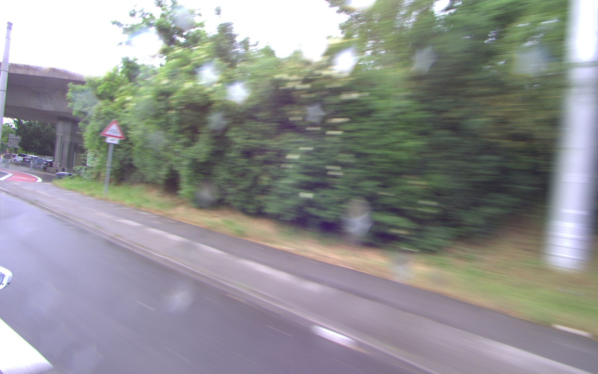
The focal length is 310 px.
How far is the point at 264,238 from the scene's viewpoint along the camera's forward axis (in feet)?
25.2

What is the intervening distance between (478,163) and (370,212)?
7.39 feet

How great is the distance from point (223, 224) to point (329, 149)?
158 inches

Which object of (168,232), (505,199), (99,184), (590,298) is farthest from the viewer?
(99,184)

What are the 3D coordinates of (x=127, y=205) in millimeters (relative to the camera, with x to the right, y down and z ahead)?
(-6348, 362, 11310)

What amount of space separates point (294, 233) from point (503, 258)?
4706mm

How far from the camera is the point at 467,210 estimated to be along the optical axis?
6.49 meters

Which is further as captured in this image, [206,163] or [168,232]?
[206,163]

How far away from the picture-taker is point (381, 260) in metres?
6.57

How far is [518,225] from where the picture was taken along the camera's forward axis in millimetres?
6757

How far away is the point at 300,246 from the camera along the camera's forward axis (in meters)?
7.15

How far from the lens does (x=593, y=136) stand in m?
5.39

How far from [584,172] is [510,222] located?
173 centimetres

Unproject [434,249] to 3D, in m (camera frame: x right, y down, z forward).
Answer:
(2.87, 1.12, 6.61)

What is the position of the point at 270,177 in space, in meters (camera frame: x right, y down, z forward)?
(-0.86, -0.49, 8.82)

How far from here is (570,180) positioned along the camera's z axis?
5.51m

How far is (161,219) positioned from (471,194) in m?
8.16

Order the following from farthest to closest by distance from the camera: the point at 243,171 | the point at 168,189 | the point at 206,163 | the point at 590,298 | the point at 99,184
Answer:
the point at 99,184, the point at 168,189, the point at 206,163, the point at 243,171, the point at 590,298

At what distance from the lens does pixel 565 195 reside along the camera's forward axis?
219 inches

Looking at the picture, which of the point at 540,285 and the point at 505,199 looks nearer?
the point at 540,285

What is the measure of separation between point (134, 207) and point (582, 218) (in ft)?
40.8

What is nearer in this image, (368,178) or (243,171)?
(368,178)

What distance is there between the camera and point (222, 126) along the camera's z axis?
9109mm
